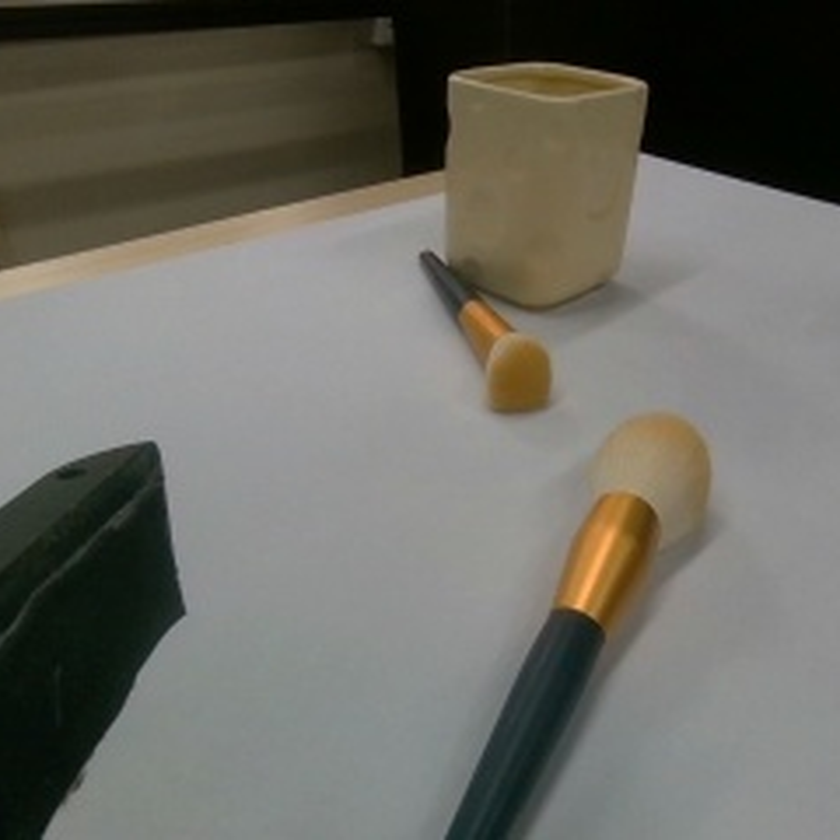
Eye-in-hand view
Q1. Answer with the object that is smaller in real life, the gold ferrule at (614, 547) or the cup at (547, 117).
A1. The gold ferrule.

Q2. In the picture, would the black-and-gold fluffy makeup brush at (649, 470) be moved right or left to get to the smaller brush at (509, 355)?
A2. Left.

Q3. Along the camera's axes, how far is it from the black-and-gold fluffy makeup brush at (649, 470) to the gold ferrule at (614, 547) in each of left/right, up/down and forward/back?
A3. Left by 1.5cm, then down by 2.1cm, then back by 1.8cm.

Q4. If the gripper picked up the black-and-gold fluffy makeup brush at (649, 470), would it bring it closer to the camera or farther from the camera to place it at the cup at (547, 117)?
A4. Farther.

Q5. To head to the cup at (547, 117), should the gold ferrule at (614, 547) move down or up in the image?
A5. Up.

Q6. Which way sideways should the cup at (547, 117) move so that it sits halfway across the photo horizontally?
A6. Left.

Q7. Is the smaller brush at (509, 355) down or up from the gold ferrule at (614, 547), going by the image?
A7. Up.

